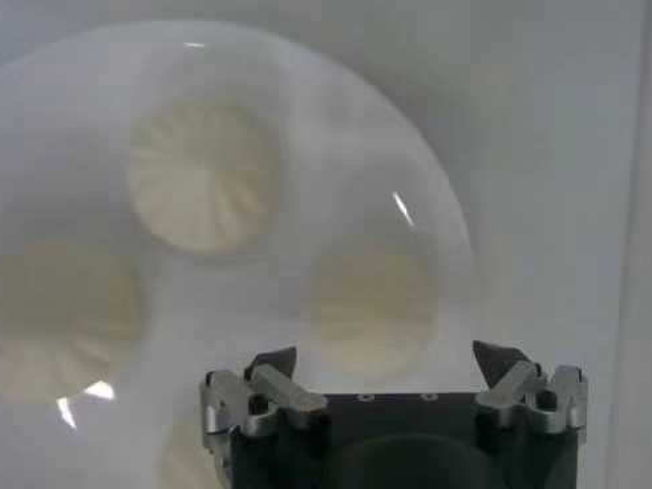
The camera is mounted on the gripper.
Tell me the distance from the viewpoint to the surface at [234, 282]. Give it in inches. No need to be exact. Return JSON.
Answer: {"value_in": 10}
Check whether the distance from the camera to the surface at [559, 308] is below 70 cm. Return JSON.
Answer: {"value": true}
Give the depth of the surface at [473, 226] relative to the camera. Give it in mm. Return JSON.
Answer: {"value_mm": 308}
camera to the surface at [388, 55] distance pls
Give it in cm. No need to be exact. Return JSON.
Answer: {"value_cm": 29}
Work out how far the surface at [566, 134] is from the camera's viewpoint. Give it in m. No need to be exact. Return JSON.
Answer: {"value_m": 0.33}
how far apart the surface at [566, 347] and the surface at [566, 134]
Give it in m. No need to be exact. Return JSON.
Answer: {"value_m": 0.17}
